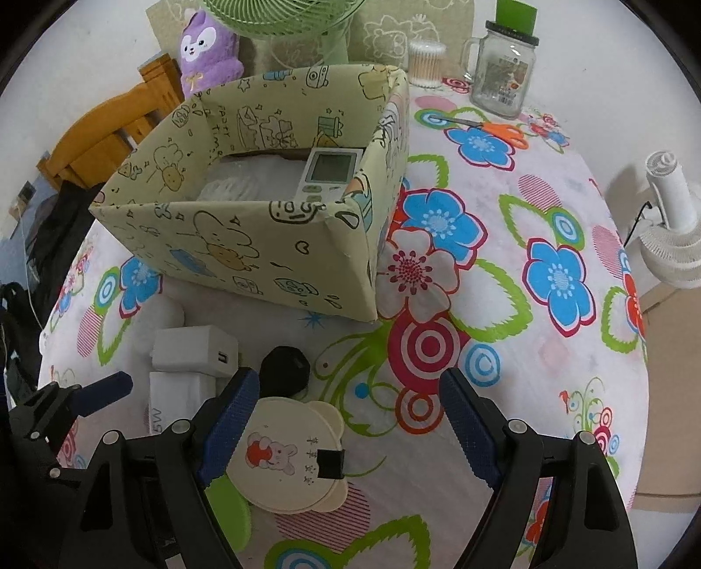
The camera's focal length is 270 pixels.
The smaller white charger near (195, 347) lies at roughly 5.3 inches from the camera.
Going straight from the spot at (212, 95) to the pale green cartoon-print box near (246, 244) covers 7.7 inches.
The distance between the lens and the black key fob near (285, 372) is 6.2 inches.
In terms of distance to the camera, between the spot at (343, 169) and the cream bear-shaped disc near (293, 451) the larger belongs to the spot at (343, 169).
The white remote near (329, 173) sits 7.5 inches from the camera.
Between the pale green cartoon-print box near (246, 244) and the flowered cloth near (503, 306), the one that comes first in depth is the pale green cartoon-print box.
